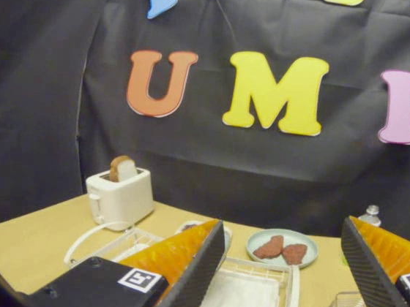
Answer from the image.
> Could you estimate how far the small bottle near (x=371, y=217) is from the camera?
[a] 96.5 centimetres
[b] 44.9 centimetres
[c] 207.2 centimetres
b
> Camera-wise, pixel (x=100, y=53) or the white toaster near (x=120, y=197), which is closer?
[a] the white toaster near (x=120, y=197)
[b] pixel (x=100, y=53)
a
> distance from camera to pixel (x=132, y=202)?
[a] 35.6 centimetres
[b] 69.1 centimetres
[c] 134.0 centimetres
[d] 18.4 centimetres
b
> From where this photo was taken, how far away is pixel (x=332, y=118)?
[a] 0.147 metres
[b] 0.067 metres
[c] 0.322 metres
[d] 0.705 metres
d
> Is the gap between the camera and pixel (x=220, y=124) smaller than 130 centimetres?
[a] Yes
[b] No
a
